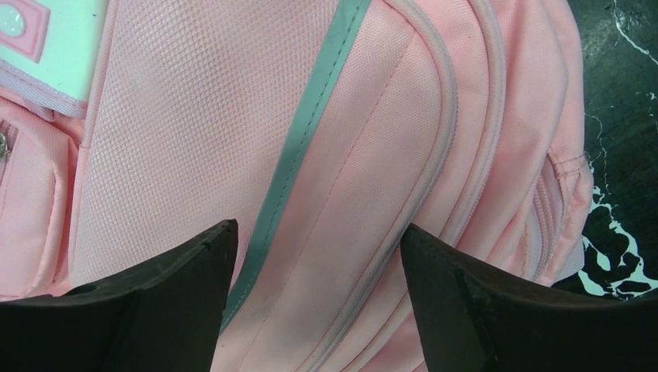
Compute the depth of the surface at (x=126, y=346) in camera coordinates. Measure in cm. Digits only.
7
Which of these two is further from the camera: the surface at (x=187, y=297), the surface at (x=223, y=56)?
surface at (x=223, y=56)
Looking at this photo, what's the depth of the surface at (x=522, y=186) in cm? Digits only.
14
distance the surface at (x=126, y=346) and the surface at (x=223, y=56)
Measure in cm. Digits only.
11
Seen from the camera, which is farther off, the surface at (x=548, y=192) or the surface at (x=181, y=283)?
surface at (x=548, y=192)
